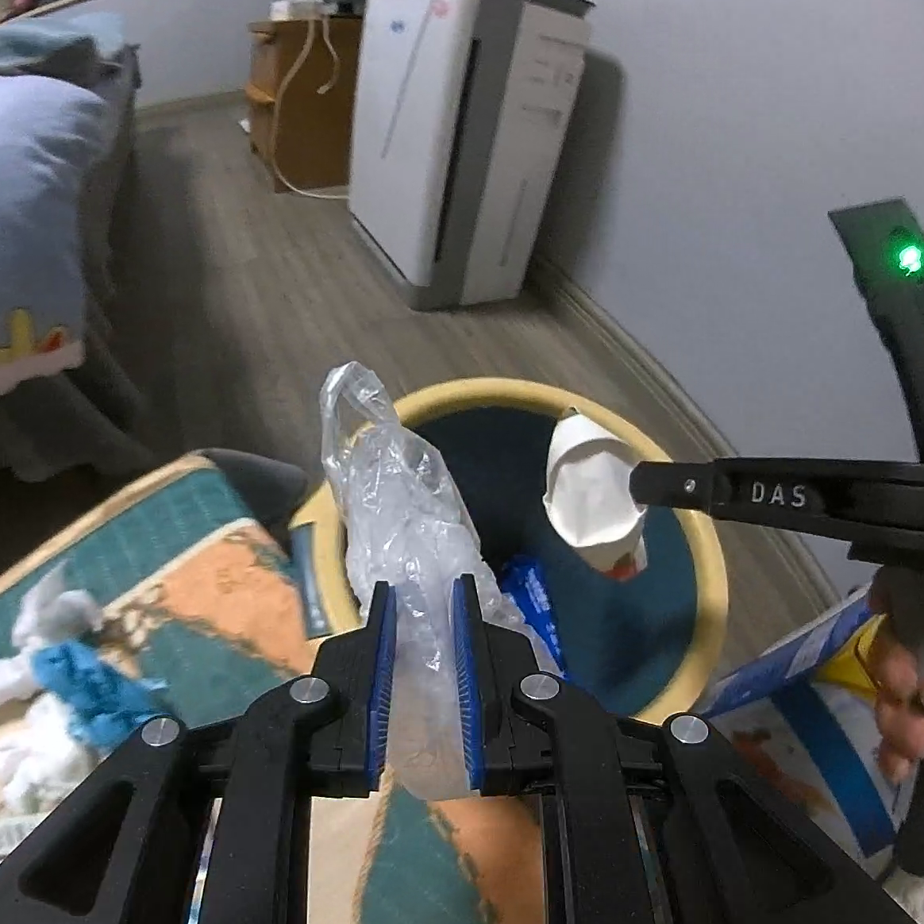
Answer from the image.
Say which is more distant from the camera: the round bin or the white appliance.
the white appliance

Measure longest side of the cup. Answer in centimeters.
6.6 centimetres

